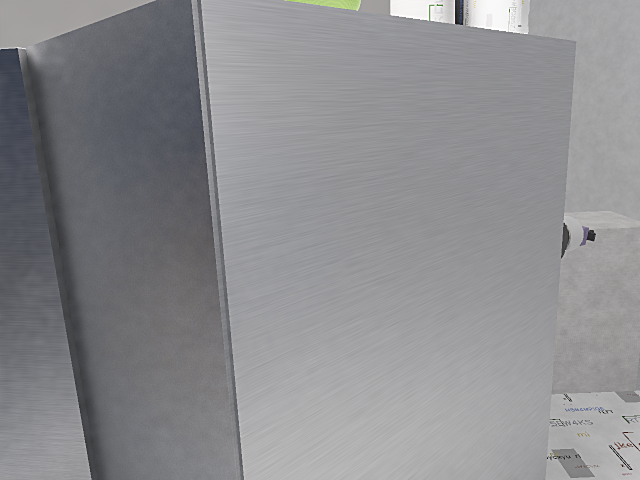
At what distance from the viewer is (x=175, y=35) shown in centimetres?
28.2

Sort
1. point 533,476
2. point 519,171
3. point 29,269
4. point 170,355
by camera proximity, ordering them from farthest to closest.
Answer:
point 533,476, point 519,171, point 29,269, point 170,355

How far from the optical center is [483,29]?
1.485 ft

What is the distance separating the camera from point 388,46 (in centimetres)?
37.0

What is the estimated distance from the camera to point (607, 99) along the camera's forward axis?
10.197 feet

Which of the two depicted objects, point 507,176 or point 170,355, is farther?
point 507,176

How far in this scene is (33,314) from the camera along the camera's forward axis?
505 millimetres

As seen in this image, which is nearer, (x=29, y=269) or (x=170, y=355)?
(x=170, y=355)

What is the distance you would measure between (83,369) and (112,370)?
0.261 feet

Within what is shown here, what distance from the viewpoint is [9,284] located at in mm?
500

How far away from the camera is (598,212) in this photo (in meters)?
2.494

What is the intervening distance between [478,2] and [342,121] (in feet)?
0.971

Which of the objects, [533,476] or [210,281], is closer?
[210,281]

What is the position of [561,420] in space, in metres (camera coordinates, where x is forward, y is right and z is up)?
(1.044, 0.478, -0.357)

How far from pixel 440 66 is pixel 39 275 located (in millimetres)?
403

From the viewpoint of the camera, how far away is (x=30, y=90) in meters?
0.457

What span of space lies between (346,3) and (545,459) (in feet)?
2.096

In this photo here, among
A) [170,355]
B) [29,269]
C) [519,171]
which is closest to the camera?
[170,355]

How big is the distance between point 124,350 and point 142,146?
181 mm

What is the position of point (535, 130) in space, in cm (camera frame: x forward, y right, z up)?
(55.1, 22.5, 11.4)

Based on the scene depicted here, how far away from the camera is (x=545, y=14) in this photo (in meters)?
3.356

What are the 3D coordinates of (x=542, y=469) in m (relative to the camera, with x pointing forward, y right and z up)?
(0.714, 0.301, -0.311)

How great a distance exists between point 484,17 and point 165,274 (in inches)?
16.46
